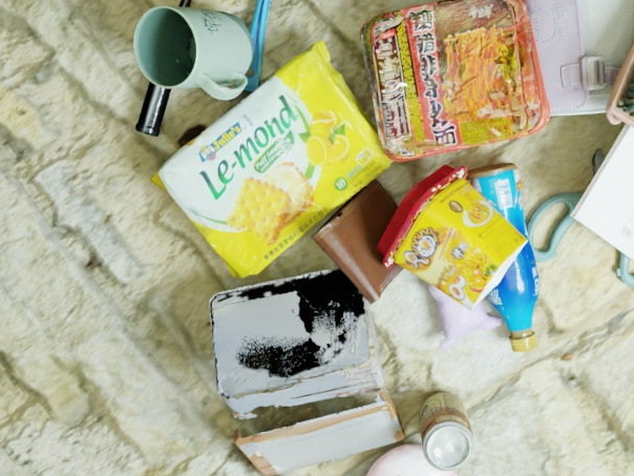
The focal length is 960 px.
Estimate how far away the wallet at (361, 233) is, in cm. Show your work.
Opposite edges: (341, 206), (400, 272)
Real span ~ 9.8 cm
Apparent span = sqrt((400 - 341)**2 + (272 - 206)**2) = 89 px
Depth = focal length * real span / apparent span = 960 * 9.8 / 89 = 105.7 cm
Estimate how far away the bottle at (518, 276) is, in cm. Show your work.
Opposite edges: (494, 163), (525, 351)
Real span ~ 22.0 cm
Apparent span = sqrt((525 - 494)**2 + (351 - 163)**2) = 191 px
Depth = focal length * real span / apparent span = 960 * 22.0 / 191 = 110.6 cm
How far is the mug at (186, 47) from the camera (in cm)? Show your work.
Opposite edges: (134, 53), (253, 53)
Real span ~ 12.6 cm
Apparent span = 253 - 134 = 119 px
Depth = focal length * real span / apparent span = 960 * 12.6 / 119 = 101.6 cm
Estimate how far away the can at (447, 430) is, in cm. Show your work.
Opposite edges: (446, 391), (448, 470)
Real span ~ 9.1 cm
Apparent span = sqrt((448 - 446)**2 + (470 - 391)**2) = 79 px
Depth = focal length * real span / apparent span = 960 * 9.1 / 79 = 110.6 cm
